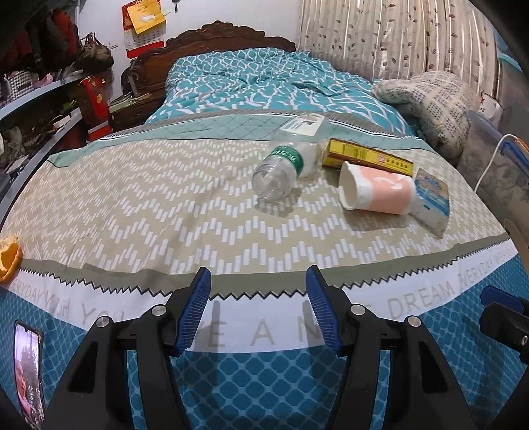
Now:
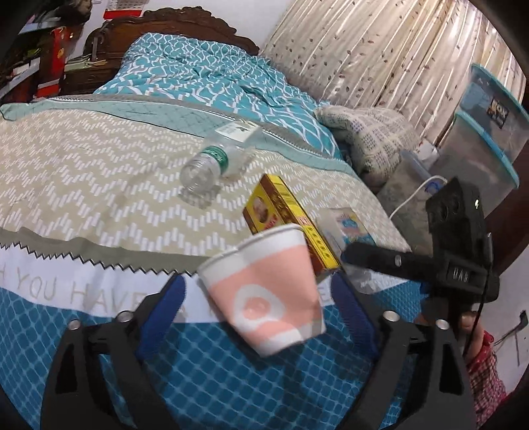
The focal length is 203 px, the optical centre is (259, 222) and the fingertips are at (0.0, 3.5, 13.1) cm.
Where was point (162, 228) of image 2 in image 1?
[239, 245]
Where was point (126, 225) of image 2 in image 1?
[198, 248]
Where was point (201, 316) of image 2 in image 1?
[290, 341]
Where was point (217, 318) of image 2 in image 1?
[308, 342]
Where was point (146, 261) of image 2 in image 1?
[224, 286]
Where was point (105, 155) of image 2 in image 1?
[167, 179]
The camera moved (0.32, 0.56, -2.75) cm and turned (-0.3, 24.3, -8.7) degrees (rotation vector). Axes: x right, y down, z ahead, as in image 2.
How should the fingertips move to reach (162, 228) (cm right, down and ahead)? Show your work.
Same point in image 1: (239, 245)
Lens distortion: too large to triangulate
Depth ~ 18.3 cm
Right of the camera ~ -9.5 cm
Down from the camera ~ 0.6 cm
Offset = (right, down, depth) - fingertips = (-9.5, 0.6, 18.3) - (0.0, 3.5, 13.1) = (-9.5, -2.9, 5.2) cm
Between the fingers? no
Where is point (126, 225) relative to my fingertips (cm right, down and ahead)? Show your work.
Same point in image 1: (198, 248)
Lens distortion: too large to triangulate
Depth ~ 16.4 cm
Right of the camera ~ -12.7 cm
Down from the camera ~ 0.3 cm
Offset = (right, down, depth) - fingertips = (-12.7, 0.3, 16.4) - (0.0, 3.5, 13.1) = (-12.7, -3.2, 3.3) cm
Between the fingers? no
